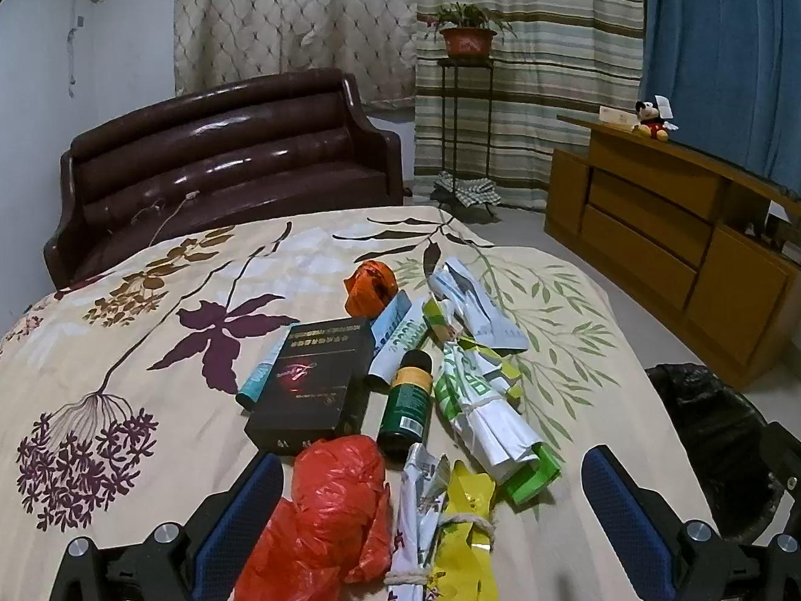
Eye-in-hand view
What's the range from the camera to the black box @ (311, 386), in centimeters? 19.4 centimeters.
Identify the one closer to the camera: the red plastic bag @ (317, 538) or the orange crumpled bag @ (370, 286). The red plastic bag.
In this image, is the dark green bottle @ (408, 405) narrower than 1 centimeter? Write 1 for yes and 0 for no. 0
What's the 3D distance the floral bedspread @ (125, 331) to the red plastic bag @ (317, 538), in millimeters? 320 millimeters.
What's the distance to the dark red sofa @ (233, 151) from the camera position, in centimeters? 171.0 centimeters.
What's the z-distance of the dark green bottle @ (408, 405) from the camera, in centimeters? 19.2 centimeters.
